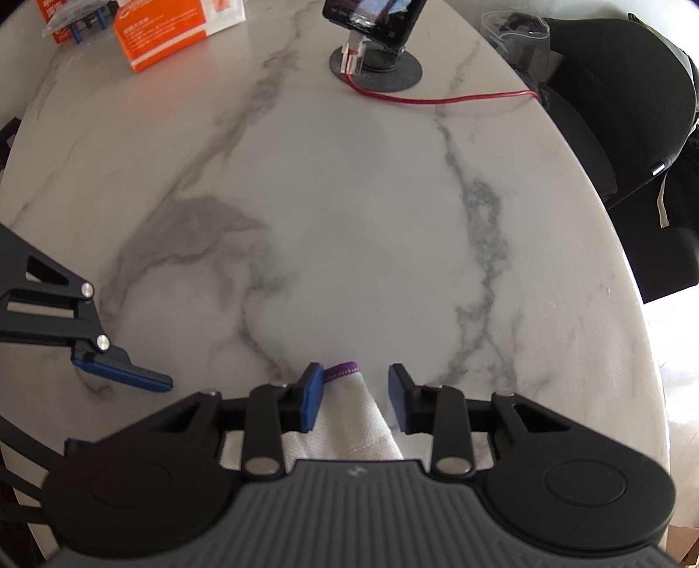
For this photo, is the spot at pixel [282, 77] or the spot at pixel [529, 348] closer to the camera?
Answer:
The spot at pixel [529, 348].
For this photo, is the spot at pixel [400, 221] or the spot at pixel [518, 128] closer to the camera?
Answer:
The spot at pixel [400, 221].
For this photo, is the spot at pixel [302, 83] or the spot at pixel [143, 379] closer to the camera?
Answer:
The spot at pixel [143, 379].
